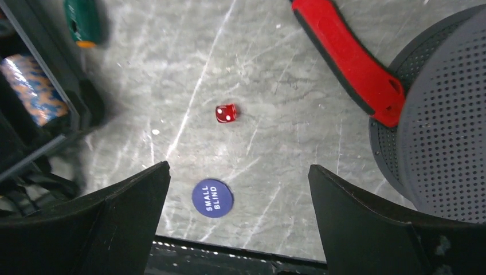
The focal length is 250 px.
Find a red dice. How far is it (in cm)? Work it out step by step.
Pixel: (227, 112)
Edge pixels: (215, 115), (236, 112)
Apparent size = √((236 − 215)² + (115 − 112)²) = 21 px
Actual size ≈ 2.1 cm
Depth = focal length × actual size ÷ apparent size = 250 × 2.1 ÷ 21 = 25.0 cm
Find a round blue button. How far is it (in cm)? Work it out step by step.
Pixel: (213, 200)
Edge pixels: (198, 184), (227, 213)
Apparent size = √((227 − 198)² + (213 − 184)²) = 41 px
Actual size ≈ 4.8 cm
Depth = focal length × actual size ÷ apparent size = 250 × 4.8 ÷ 41 = 29.3 cm
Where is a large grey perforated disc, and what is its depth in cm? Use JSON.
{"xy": [441, 133], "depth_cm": 17.5}
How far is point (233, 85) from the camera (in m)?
0.256
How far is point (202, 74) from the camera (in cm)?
25.8
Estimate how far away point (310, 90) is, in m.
0.246
